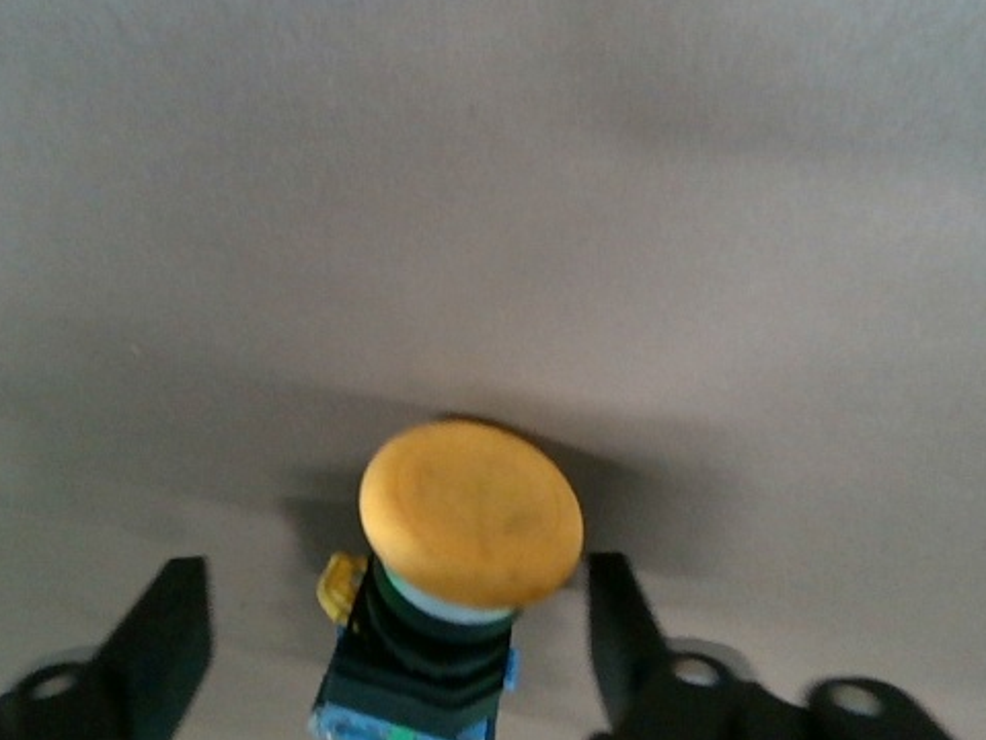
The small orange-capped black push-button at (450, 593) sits 3.5 centimeters from the gripper's fingertips.
